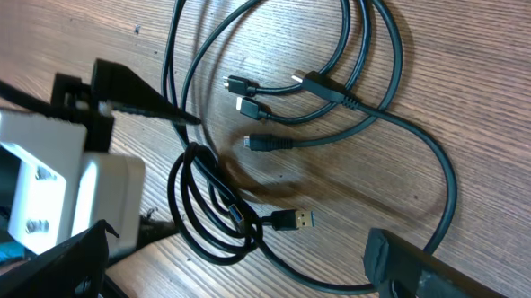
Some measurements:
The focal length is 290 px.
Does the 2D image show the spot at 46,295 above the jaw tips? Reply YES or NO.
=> NO.
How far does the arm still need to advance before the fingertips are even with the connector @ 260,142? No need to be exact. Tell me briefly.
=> 0.16 metres along the approach axis.
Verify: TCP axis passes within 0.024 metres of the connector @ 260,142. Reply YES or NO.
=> NO.
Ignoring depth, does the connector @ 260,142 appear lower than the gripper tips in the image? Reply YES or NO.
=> NO.
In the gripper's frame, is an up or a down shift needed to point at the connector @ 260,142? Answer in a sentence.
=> It's down.
